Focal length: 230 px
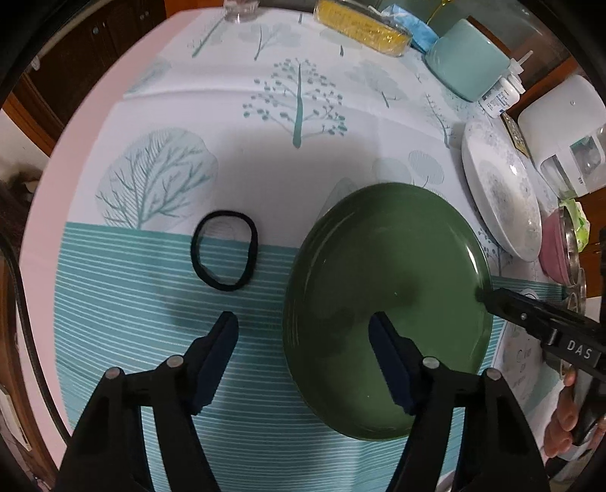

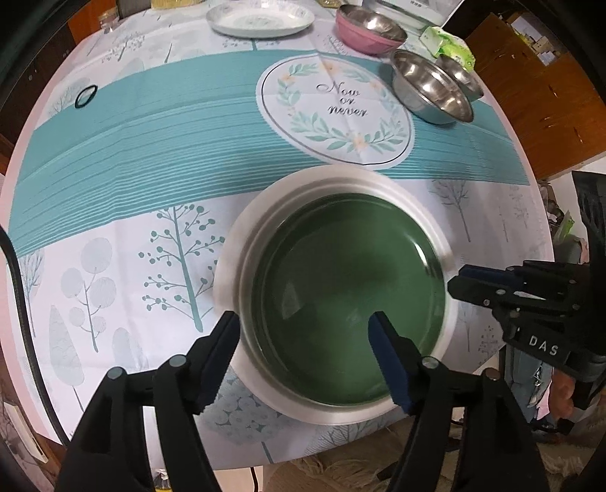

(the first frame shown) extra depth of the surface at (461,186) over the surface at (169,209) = 6 centimeters.
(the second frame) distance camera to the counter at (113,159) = 16 centimeters.
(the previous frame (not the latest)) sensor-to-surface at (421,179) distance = 17 centimeters.
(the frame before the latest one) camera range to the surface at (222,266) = 13 centimeters.
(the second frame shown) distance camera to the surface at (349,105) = 23 centimeters.
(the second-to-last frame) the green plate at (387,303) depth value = 14 centimeters.
